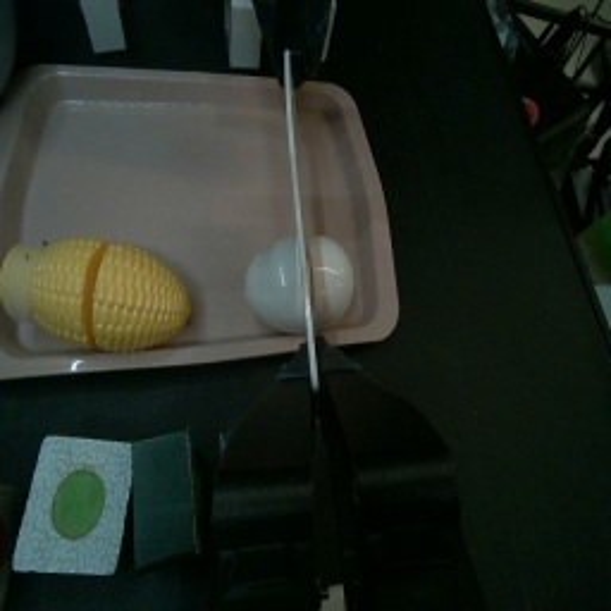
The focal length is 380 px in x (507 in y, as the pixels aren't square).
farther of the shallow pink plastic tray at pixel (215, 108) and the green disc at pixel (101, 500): The shallow pink plastic tray.
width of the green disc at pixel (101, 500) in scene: 1.5 cm.
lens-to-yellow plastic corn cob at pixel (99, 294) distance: 13.9 cm.
